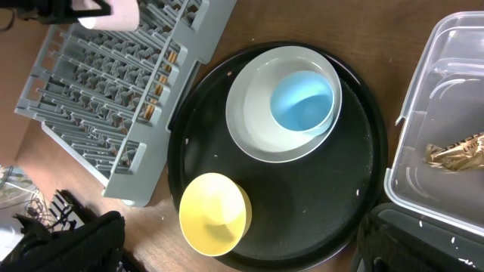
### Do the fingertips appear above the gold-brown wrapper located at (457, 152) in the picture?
no

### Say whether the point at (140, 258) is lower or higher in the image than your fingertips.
lower

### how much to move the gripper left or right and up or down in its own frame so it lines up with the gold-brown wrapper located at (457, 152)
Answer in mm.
236 right, 55 down

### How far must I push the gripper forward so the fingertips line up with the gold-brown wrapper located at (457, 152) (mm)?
163

